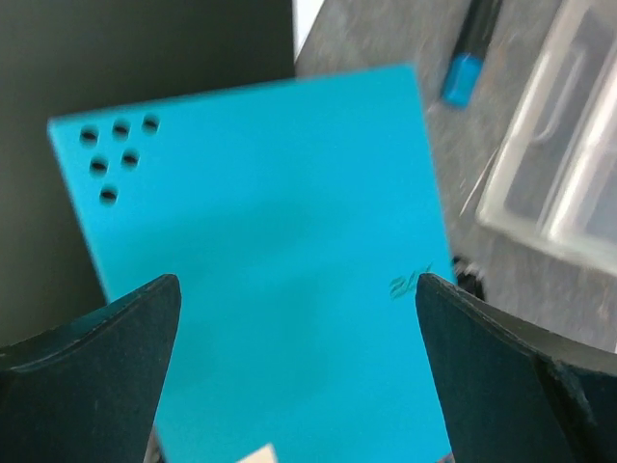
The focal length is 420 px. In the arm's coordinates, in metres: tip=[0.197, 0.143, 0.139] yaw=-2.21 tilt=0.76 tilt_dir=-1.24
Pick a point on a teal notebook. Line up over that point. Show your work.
Teal notebook: at (254, 190)
Going straight down, the gripper lands at: (213, 216)
Offset right in the image: about 0.027 m
Offset up in the image: about 0.012 m
Image right, in the arm's axes = (cos(yaw), sin(yaw)) = (cos(-2.21), sin(-2.21)) = (-0.597, -0.803)
Image up, in the arm's axes = (-sin(yaw), cos(yaw)) = (0.803, -0.597)
Move = offset right * image right + offset up * image up = 0.027 * (-0.597, -0.803) + 0.012 * (0.803, -0.597) = (-0.006, -0.029) m
New position = tip + move = (0.197, 0.143) + (-0.006, -0.029) = (0.191, 0.114) m
Length of the move = sqrt((-0.006)^2 + (-0.029)^2) = 0.030 m
Lined up to begin with (within 0.02 m)? 0.030 >= 0.02, so no
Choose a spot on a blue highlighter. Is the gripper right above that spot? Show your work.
Blue highlighter: at (469, 53)
Going straight down, the gripper lands at: (213, 216)
Offset right in the image: about 0.205 m
Offset up in the image: about 0.099 m
Image right, in the arm's axes = (cos(yaw), sin(yaw)) = (cos(-2.21), sin(-2.21)) = (-0.597, -0.803)
Image up, in the arm's axes = (-sin(yaw), cos(yaw)) = (0.803, -0.597)
Move = offset right * image right + offset up * image up = 0.205 * (-0.597, -0.803) + 0.099 * (0.803, -0.597) = (-0.043, -0.224) m
New position = tip + move = (0.197, 0.143) + (-0.043, -0.224) = (0.154, -0.081) m
Length of the move = sqrt((-0.043)^2 + (-0.224)^2) = 0.228 m
Lined up (within 0.02 m)? 0.228 >= 0.02, so no
